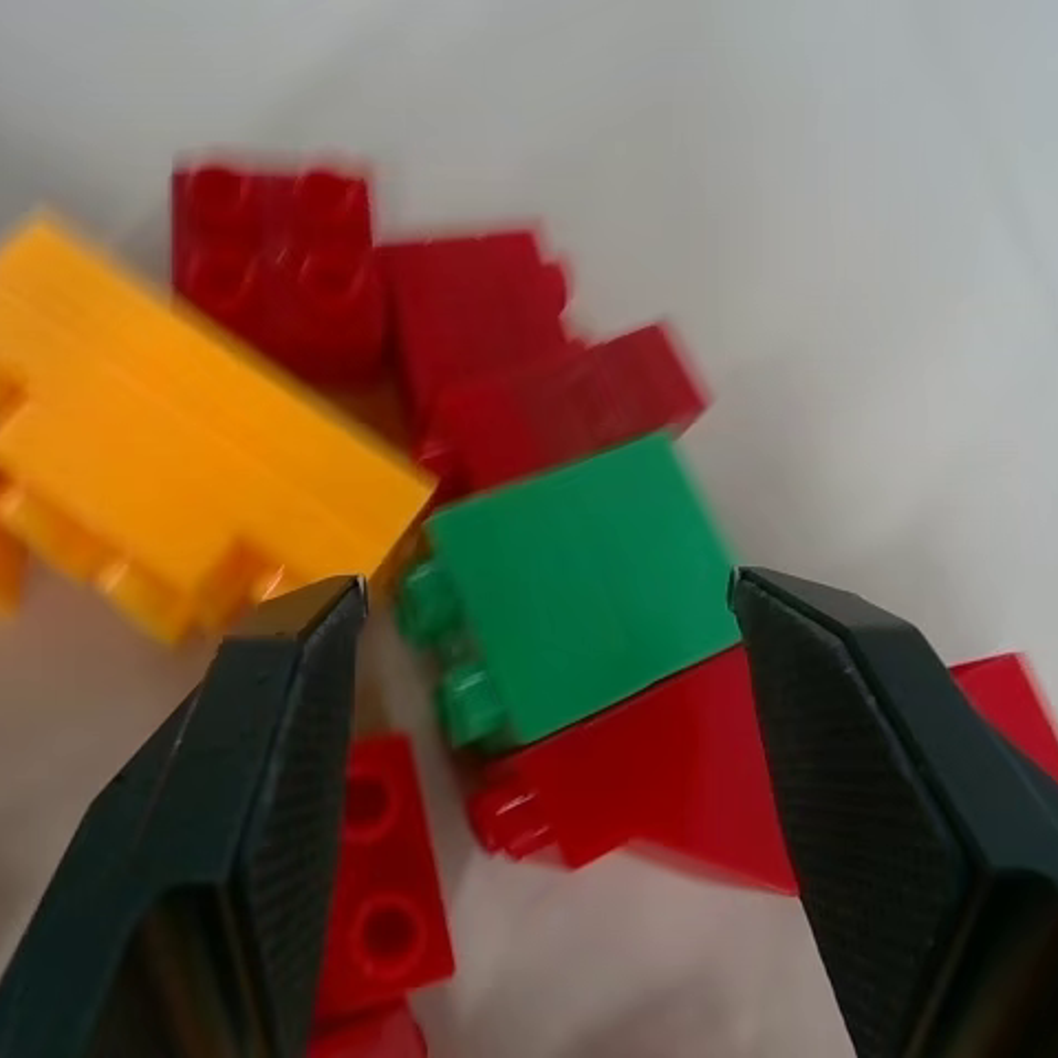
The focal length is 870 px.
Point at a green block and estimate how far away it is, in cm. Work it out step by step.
Pixel: (574, 583)
Endpoints: (433, 648), (714, 531)
Size in the image = √((714 - 433)² + (648 - 531)²) = 304 px
Physical size ≈ 4.2 cm
Depth = focal length · physical size / size in the image = 870 · 4.2 / 304 = 12.0 cm
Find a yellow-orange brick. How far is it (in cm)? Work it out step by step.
Pixel: (177, 474)
Endpoints: (64, 569), (226, 336)
Size in the image = √((226 - 64)² + (569 - 336)²) = 284 px
Physical size ≈ 3.7 cm
Depth = focal length · physical size / size in the image = 870 · 3.7 / 284 = 11.3 cm
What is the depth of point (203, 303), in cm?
12.2
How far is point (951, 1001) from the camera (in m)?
0.063
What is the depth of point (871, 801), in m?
0.069
